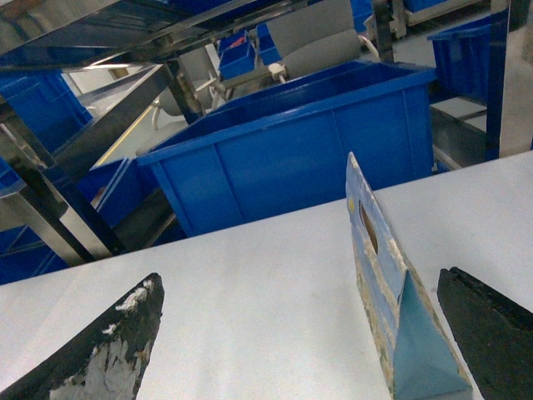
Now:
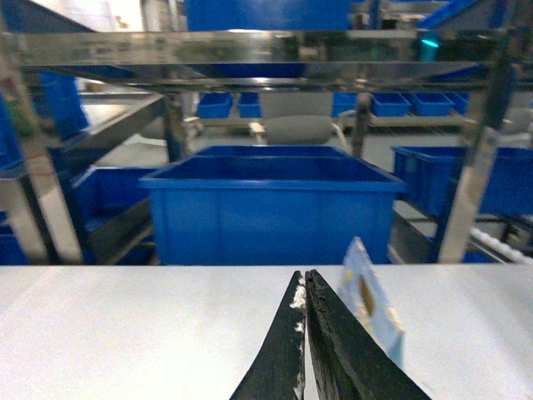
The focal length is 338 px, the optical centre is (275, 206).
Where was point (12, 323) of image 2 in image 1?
[55, 326]
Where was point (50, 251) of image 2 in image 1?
[81, 251]
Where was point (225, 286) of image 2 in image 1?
[244, 246]
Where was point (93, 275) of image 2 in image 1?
[120, 265]
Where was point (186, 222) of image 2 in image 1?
[195, 188]
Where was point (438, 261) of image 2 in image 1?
[500, 154]
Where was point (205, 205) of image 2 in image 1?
[207, 165]
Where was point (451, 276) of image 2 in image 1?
[517, 168]
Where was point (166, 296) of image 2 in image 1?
[187, 270]
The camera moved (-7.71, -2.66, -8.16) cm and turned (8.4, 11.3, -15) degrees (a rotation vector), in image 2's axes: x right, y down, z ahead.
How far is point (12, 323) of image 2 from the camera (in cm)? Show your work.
In image 1: (55, 326)
Lens distortion: small
Corrected for the turn = (55, 326) rotated by (-8.4, -11.3, 15) degrees = (-113, 325)
Shift in x = -113 − 12 = -125 px
Pixels from centre = -113 − 275 = -388 px
Depth = (focal length × move right − pixels from centre × move ahead) ÷ shift = (338 × (-7.71) − (-388) × (-8.16)) ÷ (-125) = (-2605.98 − 3166.08) ÷ (-125) = -5772.06 ÷ (-125) = 46.2 cm
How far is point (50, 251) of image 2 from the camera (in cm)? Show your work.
In image 1: (81, 251)
Lens distortion: small
Corrected for the turn = (81, 251) rotated by (-8.4, -11.3, 15) degrees = (-39, 242)
Shift in x = -39 − 50 = -89 px
Pixels from centre = -39 − 275 = -314 px
Depth = (focal length × move right − pixels from centre × move ahead) ÷ shift = (338 × (-7.71) − (-314) × (-8.16)) ÷ (-89) = (-2605.98 − 2562.24) ÷ (-89) = -5168.22 ÷ (-89) = 58.1 cm
